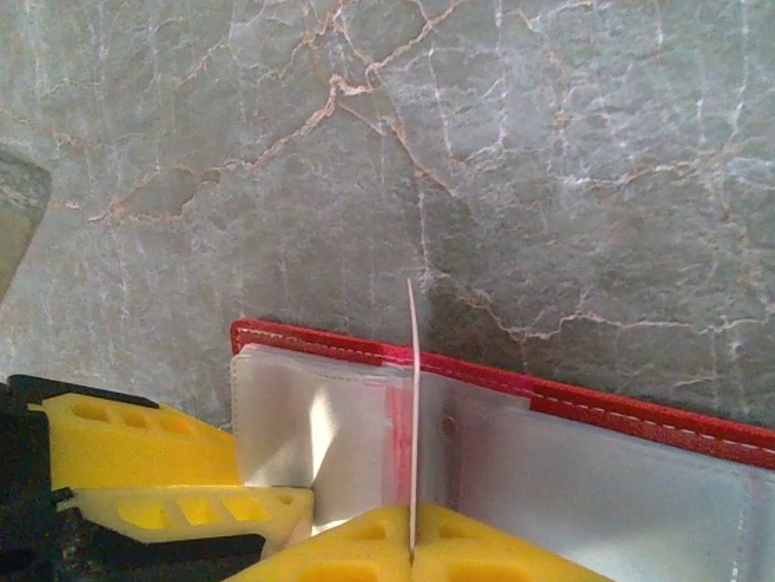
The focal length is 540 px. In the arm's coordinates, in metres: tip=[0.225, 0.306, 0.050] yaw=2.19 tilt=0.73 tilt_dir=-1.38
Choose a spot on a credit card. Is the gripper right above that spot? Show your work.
Credit card: pixel (415, 415)
Where the gripper would land: (494, 479)
Offset right in the image ≈ -0.018 m
Offset up in the image ≈ 0.011 m
Image right, in the arm's axes = (cos(yaw), sin(yaw)) = (cos(2.19), sin(2.19)) = (-0.580, 0.814)
Image up, in the arm's axes = (-sin(yaw), cos(yaw)) = (-0.814, -0.580)
Move = offset right * image right + offset up * image up = -0.018 * (-0.580, 0.814) + 0.011 * (-0.814, -0.580) = (0.001, -0.021) m
Target = tip + move = (0.225, 0.306) + (0.001, -0.021) = (0.226, 0.285) m
Distance to move = sqrt(0.001^2 + (-0.021)^2) = 0.021 m
Lined up (within 0.02 m)? 0.021 >= 0.02, so no
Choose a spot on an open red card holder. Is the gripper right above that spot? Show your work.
Open red card holder: pixel (630, 484)
Where the gripper would land: (494, 479)
Offset right in the image ≈ 0.027 m
Offset up in the image ≈ 0.007 m
Image right, in the arm's axes = (cos(yaw), sin(yaw)) = (cos(2.19), sin(2.19)) = (-0.580, 0.814)
Image up, in the arm's axes = (-sin(yaw), cos(yaw)) = (-0.814, -0.580)
Move = offset right * image right + offset up * image up = 0.027 * (-0.580, 0.814) + 0.007 * (-0.814, -0.580) = (-0.021, 0.018) m
Target = tip + move = (0.225, 0.306) + (-0.021, 0.018) = (0.204, 0.324) m
Distance to move = sqrt((-0.021)^2 + 0.018^2) = 0.028 m
Lined up (within 0.02 m)? 0.028 >= 0.02, so no
